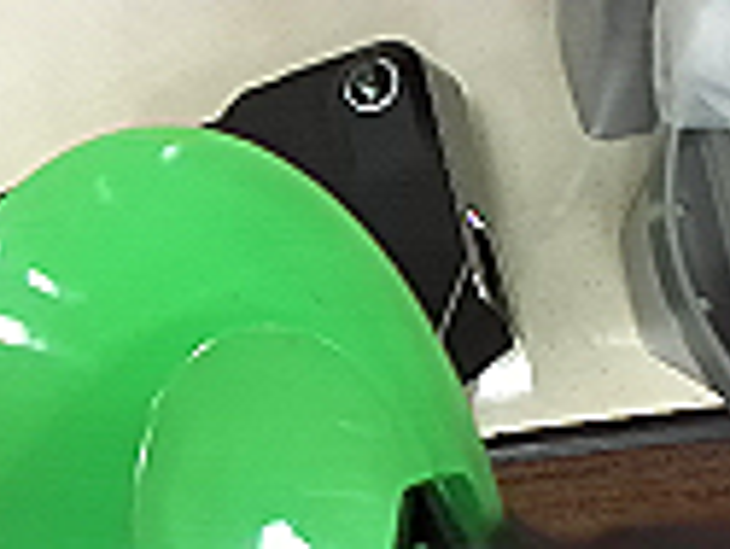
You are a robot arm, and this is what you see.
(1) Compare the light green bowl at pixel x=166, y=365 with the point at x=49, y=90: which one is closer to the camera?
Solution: The light green bowl at pixel x=166, y=365 is nearer.
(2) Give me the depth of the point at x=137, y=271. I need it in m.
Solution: Its depth is about 0.178 m.
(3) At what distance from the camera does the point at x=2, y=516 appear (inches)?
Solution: It's roughly 6.8 in from the lens.
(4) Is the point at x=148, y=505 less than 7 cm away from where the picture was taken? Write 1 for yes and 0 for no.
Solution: 0
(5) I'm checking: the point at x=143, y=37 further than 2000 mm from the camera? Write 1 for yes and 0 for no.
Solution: 0
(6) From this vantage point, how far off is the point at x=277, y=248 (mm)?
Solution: The point at x=277, y=248 sits about 162 mm away.
